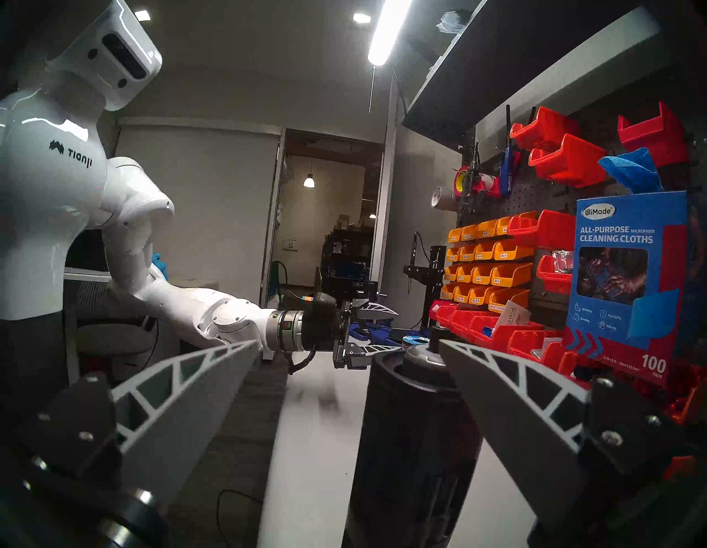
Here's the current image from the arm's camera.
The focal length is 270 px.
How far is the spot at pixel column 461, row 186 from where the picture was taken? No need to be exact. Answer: roughly 40 in
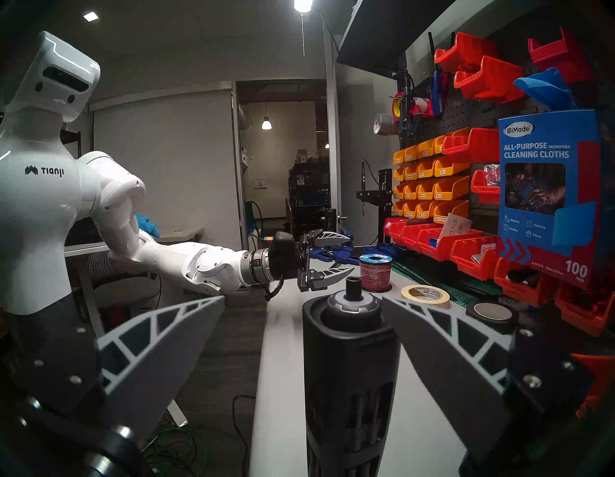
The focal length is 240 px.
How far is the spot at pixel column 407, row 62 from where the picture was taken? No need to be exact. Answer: roughly 42 in
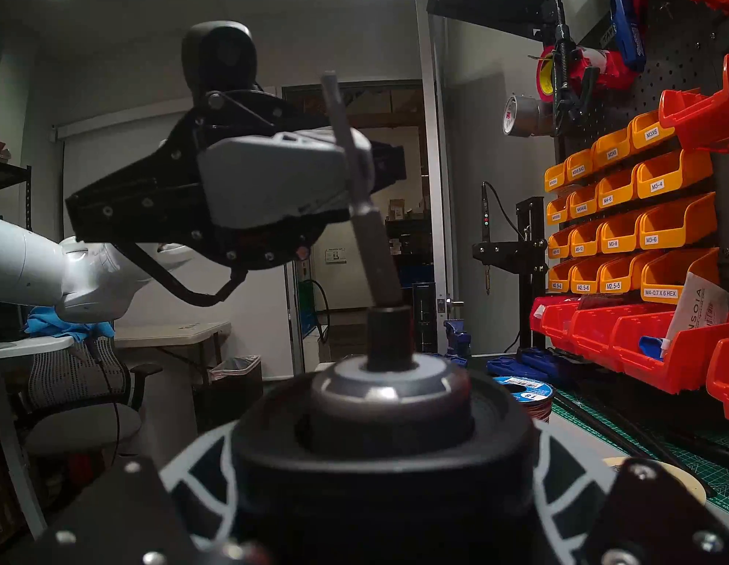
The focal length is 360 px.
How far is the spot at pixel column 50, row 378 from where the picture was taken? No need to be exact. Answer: roughly 56 in
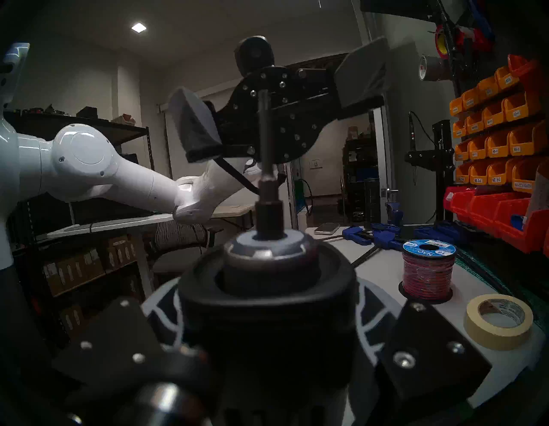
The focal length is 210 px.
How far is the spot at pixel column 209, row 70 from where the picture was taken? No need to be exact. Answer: roughly 100 in
